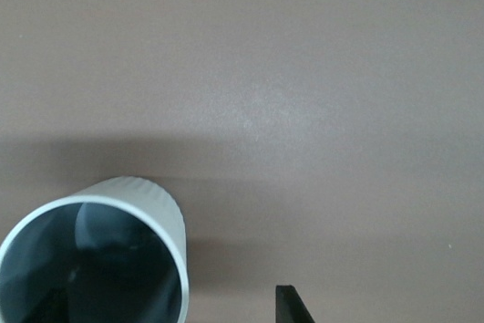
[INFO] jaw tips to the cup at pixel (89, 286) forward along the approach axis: 45 millimeters
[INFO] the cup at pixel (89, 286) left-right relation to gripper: Left
